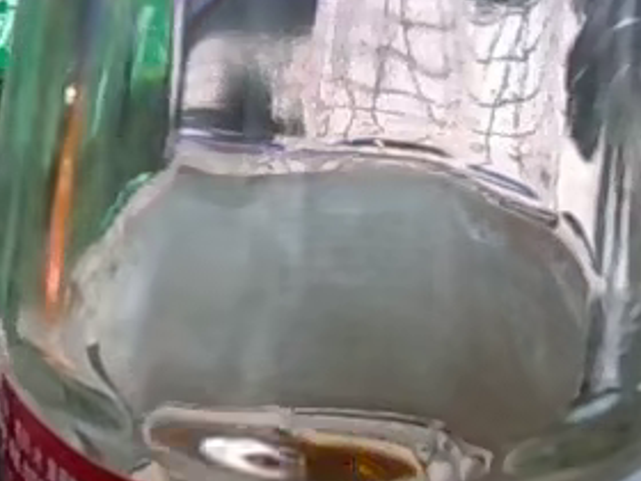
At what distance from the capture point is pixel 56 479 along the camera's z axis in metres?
0.060

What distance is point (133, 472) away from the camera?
5.6cm

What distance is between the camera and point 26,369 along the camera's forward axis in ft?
0.203

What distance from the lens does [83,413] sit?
5.9 centimetres

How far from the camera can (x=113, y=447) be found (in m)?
0.058
